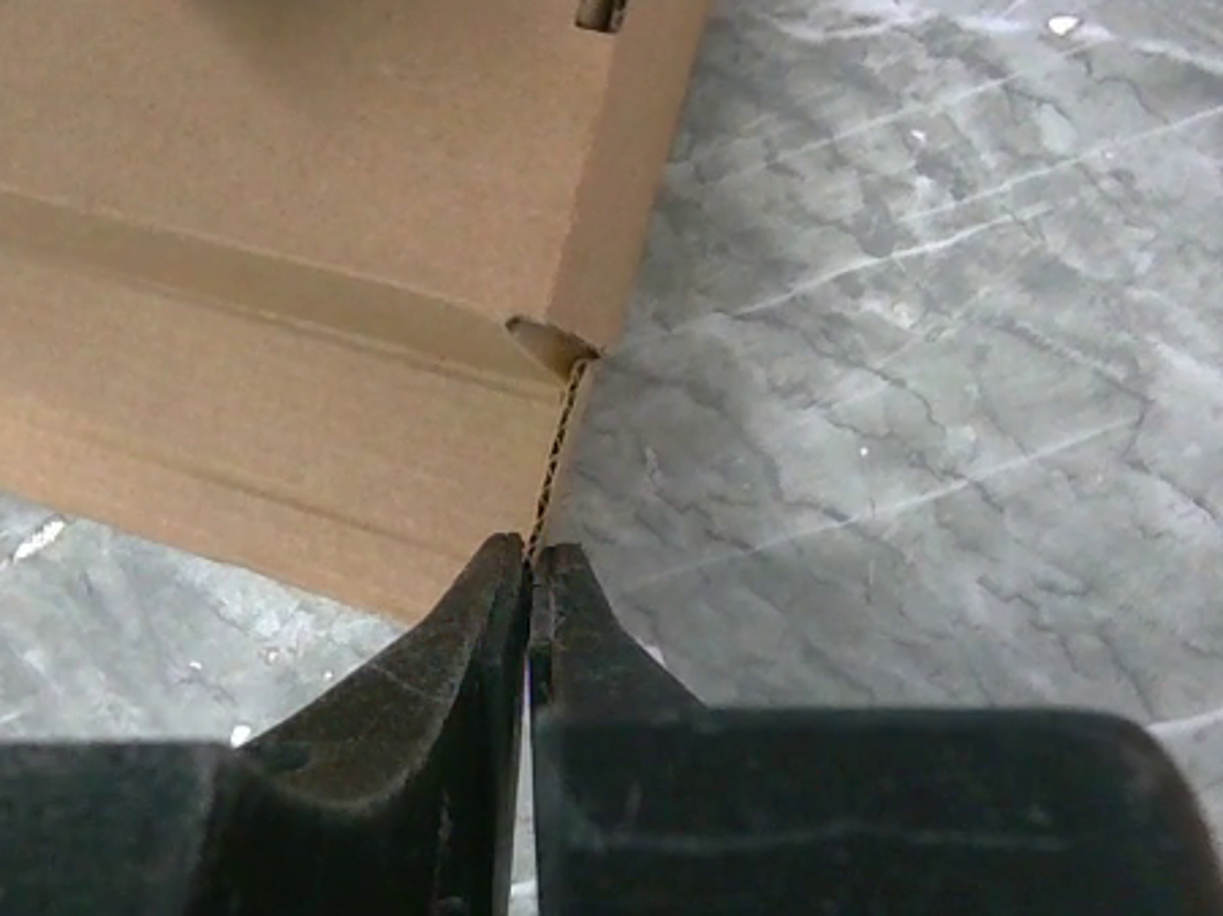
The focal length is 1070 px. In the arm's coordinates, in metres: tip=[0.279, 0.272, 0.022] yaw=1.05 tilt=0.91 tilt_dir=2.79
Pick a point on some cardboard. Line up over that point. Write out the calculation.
Cardboard: at (158, 240)
Where the gripper would land: (573, 546)
Gap right in the image ≈ -0.043 m
Gap up in the image ≈ 0.040 m
Image right, in the arm's axes = (cos(yaw), sin(yaw)) = (cos(1.05), sin(1.05)) = (0.498, 0.867)
Image up, in the arm's axes = (-sin(yaw), cos(yaw)) = (-0.867, 0.498)
Move = gap right · image right + gap up · image up = -0.043 · (0.498, 0.867) + 0.040 · (-0.867, 0.498) = (-0.056, -0.017) m
Target = tip + move = (0.279, 0.272) + (-0.056, -0.017) = (0.223, 0.255) m
Length of the move = √((-0.056)² + (-0.017)²) = 0.059 m
Lined up before the move (within 0.02 m)? 0.059 ≥ 0.02, so no
